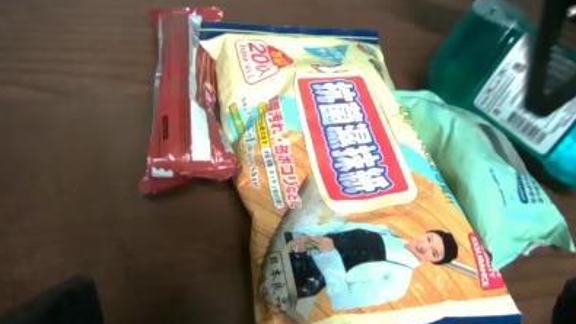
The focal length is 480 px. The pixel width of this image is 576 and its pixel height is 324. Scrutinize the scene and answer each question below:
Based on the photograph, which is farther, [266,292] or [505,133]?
[505,133]

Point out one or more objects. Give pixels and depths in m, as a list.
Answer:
- teal bottle (487, 47): 0.290 m

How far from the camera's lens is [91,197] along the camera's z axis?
0.25 m

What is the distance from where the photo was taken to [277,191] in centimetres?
23.7

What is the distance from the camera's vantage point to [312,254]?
0.21m

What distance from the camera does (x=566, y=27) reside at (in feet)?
0.83

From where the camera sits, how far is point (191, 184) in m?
0.27

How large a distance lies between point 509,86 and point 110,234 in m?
0.24

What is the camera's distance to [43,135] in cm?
27.5

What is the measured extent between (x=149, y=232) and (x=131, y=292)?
0.104 feet

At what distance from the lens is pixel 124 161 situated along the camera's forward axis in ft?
0.89

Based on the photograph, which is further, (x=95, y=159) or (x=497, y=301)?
(x=95, y=159)

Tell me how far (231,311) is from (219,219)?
0.165 feet

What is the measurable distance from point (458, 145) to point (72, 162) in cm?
21.7

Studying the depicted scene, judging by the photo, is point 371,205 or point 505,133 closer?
point 371,205

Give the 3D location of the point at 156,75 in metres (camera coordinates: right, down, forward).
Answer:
(-0.078, -0.052, 0.288)

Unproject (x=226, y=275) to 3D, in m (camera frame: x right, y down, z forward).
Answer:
(-0.029, 0.055, 0.238)

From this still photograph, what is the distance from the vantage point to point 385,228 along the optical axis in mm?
224
